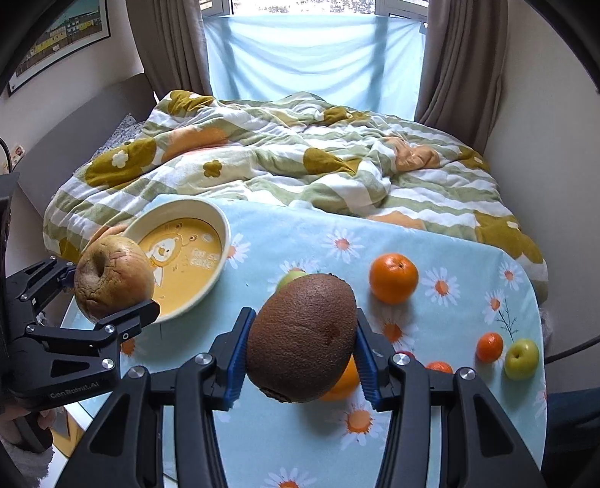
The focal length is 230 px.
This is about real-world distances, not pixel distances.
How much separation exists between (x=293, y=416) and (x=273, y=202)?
0.487 m

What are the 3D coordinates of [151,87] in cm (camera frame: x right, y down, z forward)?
(-100.3, -108.5, 108.1)

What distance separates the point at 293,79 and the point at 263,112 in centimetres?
59.3

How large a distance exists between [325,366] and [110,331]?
0.124 m

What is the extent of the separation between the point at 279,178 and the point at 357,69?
3.235 ft

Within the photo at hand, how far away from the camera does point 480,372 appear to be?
18.5 cm

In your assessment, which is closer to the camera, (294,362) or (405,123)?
(294,362)

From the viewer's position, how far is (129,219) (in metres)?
0.628

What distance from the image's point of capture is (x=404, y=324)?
0.235 metres

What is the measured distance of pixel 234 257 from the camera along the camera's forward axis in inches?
11.74

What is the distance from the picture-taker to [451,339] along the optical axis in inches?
8.55

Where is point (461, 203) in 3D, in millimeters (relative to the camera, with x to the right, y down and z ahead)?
(518, -136, 611)

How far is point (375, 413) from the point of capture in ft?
0.582

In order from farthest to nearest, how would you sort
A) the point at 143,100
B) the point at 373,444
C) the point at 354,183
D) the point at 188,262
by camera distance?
1. the point at 143,100
2. the point at 354,183
3. the point at 188,262
4. the point at 373,444

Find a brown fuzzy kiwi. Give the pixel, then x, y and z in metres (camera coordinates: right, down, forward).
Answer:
(302, 336), at (0.001, 0.037, 0.088)

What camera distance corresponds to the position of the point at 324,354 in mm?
85

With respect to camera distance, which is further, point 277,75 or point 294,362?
point 277,75

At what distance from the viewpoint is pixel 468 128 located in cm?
96.0
